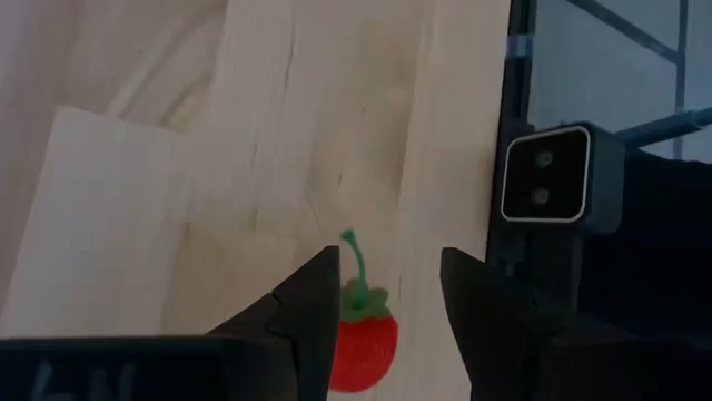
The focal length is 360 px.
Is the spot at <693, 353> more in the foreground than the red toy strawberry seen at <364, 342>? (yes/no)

Yes.

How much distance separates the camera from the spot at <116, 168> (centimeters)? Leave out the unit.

13.3

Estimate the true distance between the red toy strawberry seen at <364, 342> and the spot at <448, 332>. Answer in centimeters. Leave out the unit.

7.1

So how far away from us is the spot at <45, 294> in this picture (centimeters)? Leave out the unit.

12.2

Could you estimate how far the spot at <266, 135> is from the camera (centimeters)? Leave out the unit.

15.5

